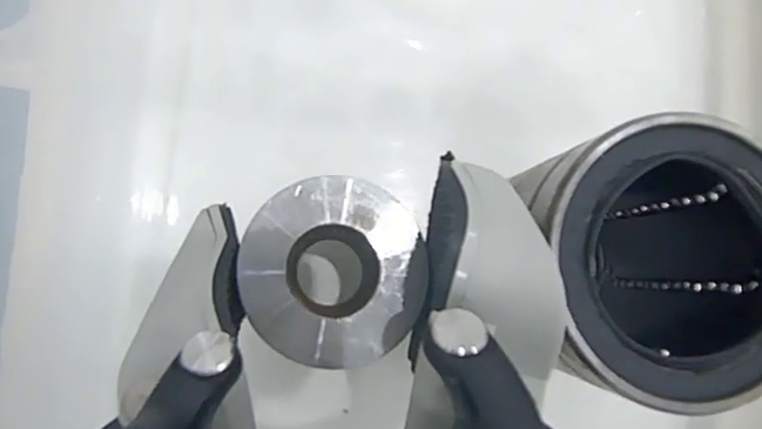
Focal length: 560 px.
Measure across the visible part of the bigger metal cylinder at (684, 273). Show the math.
Real size ≈ 5.0 cm
Edges: (644, 119), (721, 410)
Size in pixels = sqrt((721 - 644)^2 + (410 - 119)^2) = 301 px
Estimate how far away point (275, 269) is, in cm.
10.8
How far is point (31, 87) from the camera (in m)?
0.146
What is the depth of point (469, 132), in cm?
16.6
